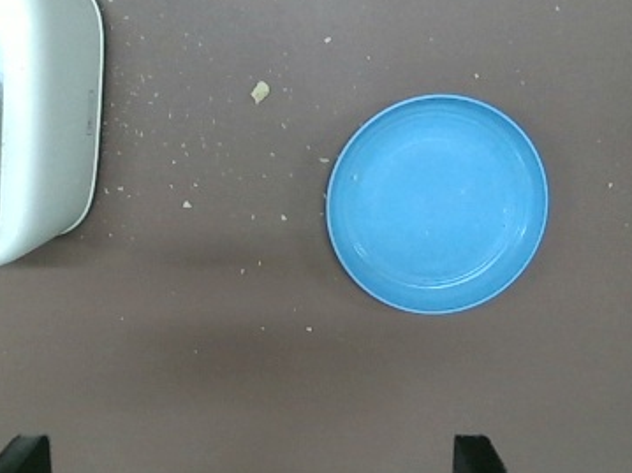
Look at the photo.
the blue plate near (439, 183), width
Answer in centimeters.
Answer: 19.7 cm
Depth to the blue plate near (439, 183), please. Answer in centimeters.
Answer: 62.2 cm
